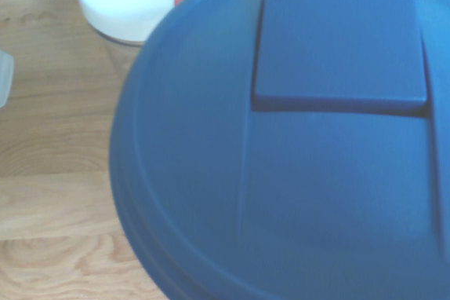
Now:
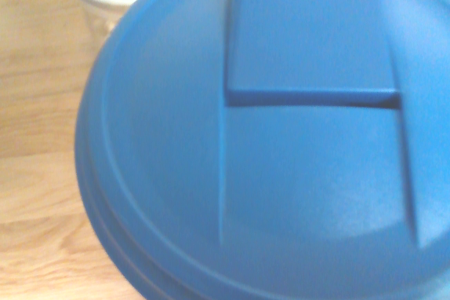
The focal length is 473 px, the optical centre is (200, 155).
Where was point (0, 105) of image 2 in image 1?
[33, 123]
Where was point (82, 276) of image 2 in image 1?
[93, 299]
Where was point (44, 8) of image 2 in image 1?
[83, 30]
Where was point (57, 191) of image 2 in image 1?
[78, 211]
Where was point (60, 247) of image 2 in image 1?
[75, 268]
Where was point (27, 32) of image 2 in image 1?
[66, 53]
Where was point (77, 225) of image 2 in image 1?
[93, 247]
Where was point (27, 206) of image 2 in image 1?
[48, 224]
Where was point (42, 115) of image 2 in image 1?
[71, 134]
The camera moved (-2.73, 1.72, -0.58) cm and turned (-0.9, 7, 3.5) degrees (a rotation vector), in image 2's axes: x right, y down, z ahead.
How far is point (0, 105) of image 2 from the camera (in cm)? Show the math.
Same point in image 1: (33, 123)
Lens distortion: small
Corrected for the turn = (33, 123) rotated by (0.9, -7, -3.5) degrees = (-37, 126)
Shift in x = -37 - 0 = -37 px
Pixels from centre = -37 - 200 = -237 px
Depth = (focal length · move right - pixels from centre · move ahead) / shift = (473 · (-2.73) - (-237) · (-0.58)) / (-37) = (-1291.29 - 137.46) / (-37) = -1428.75 / (-37) = 38.6 cm
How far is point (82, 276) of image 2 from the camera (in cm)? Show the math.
Same point in image 1: (93, 299)
Lens distortion: small
Corrected for the turn = (93, 299) rotated by (0.9, -7, -3.5) degrees = (40, 304)
Shift in x = 40 - 82 = -42 px
Pixels from centre = 40 - 200 = -160 px
Depth = (focal length · move right - pixels from centre · move ahead) / shift = (473 · (-2.73) - (-160) · (-0.58)) / (-42) = (-1291.29 - 92.8) / (-42) = -1384.09 / (-42) = 33.0 cm
